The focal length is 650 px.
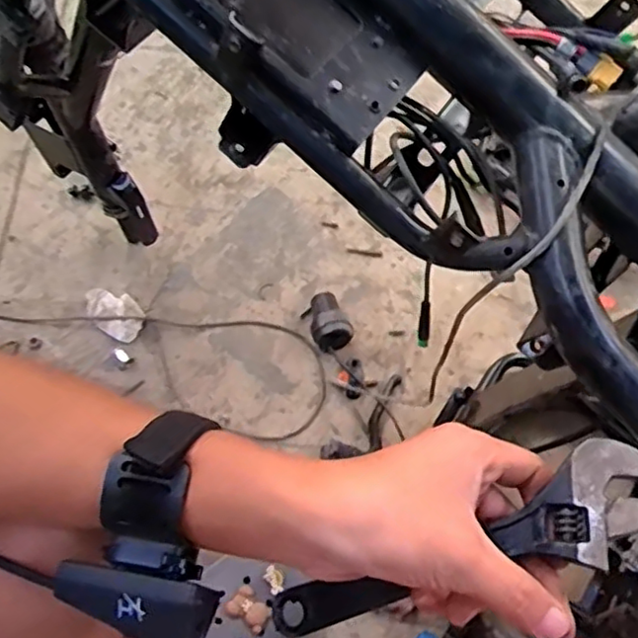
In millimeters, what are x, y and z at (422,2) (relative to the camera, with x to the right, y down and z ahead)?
(55, -170, 349)

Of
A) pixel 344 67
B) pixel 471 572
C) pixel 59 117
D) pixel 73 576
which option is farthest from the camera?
pixel 59 117

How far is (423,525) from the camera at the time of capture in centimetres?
26.3

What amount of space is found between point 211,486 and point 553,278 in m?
0.199

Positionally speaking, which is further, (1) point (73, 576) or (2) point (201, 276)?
(2) point (201, 276)

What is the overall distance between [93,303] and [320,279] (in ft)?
0.978

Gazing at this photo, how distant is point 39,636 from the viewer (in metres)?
0.343

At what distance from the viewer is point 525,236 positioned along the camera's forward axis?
13.65 inches

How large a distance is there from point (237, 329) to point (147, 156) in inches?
12.53

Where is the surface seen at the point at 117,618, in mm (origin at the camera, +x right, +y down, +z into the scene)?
(-88, 131, 285)

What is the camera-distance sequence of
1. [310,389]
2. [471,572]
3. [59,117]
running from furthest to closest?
[310,389] > [59,117] > [471,572]

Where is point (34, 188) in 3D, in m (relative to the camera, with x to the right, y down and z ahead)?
(-0.398, -0.183, 0.910)

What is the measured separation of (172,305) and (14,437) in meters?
0.584

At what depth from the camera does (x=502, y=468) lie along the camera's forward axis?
0.301 m

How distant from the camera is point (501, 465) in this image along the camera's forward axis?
30.1 cm

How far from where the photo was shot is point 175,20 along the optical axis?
33.3 centimetres

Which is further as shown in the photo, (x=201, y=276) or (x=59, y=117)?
(x=201, y=276)

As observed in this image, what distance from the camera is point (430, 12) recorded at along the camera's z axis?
1.150ft

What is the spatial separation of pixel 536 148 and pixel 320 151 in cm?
12.1

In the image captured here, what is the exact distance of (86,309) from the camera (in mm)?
840

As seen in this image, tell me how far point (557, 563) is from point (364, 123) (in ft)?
0.763

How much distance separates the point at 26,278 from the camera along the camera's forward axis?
0.859 meters

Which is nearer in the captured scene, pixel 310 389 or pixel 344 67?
pixel 344 67
